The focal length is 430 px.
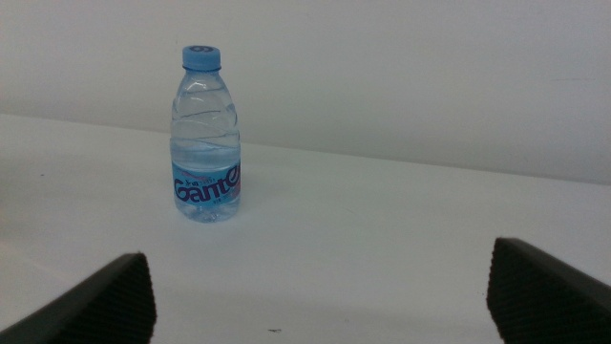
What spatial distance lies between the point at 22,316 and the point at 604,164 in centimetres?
72.8

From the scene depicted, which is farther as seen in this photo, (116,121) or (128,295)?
(116,121)

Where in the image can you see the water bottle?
(205,143)

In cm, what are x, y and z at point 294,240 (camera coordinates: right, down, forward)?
(-0.4, 6.5, 42.7)

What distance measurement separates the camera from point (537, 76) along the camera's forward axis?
0.576 metres

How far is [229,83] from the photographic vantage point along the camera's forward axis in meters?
0.621

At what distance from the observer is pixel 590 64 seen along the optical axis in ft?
1.844

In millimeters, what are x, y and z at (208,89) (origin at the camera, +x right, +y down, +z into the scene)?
(-79, -74, 378)

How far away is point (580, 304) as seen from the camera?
8.7cm

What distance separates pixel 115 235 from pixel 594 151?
2.095 feet

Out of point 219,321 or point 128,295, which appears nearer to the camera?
point 128,295

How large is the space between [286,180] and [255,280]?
181 millimetres

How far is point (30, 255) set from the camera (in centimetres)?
37.0

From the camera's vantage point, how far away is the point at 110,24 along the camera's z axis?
23.45 inches

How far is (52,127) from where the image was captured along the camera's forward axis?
591mm

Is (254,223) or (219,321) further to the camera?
(254,223)

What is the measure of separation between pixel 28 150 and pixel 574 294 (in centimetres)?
58.9

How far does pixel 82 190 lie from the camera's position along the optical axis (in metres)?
0.466
